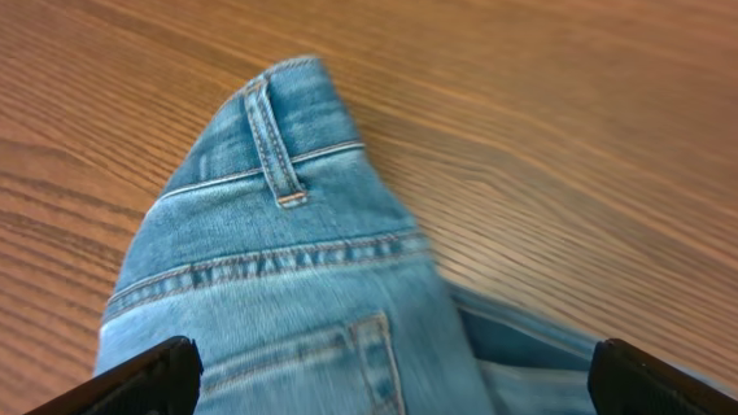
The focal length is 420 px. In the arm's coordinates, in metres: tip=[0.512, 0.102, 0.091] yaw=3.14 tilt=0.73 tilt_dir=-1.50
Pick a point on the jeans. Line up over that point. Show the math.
Jeans: at (356, 352)
Going straight down, the gripper lands at: (406, 351)
Offset right in the image: about -0.020 m
Offset up in the image: about 0.000 m
Image right, in the arm's axes = (cos(yaw), sin(yaw)) = (cos(3.14), sin(3.14)) = (-1.000, 0.002)
Image up, in the arm's axes = (-sin(yaw), cos(yaw)) = (-0.002, -1.000)
Move = offset right * image right + offset up * image up = -0.020 * (-1.000, 0.002) + 0.000 * (-0.002, -1.000) = (0.020, 0.000) m
Goal = tip + move = (0.512, 0.102) + (0.020, 0.000) = (0.532, 0.102) m
Length of the move = sqrt(0.020^2 + 0.000^2) = 0.02000 m
Lined up to begin with (within 0.02 m)? 0.02000 >= 0.02, so no
